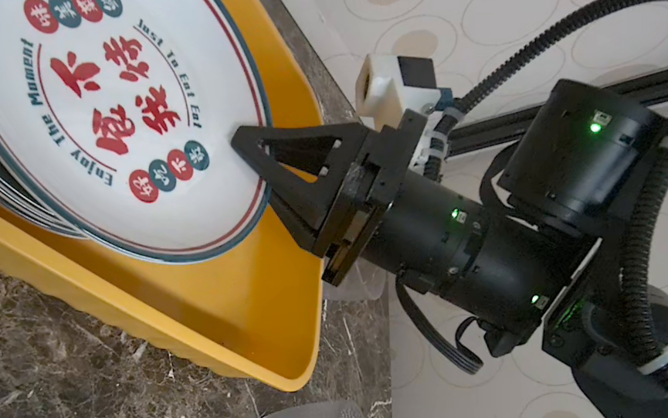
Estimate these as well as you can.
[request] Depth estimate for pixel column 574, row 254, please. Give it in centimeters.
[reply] 32.4 cm
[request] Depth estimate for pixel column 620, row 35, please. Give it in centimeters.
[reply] 80.0 cm
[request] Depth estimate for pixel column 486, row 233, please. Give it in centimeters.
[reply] 31.8 cm
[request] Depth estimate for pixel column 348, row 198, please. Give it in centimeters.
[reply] 29.3 cm
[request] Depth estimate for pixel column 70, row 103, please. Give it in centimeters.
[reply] 25.6 cm
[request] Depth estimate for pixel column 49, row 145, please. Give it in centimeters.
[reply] 23.7 cm
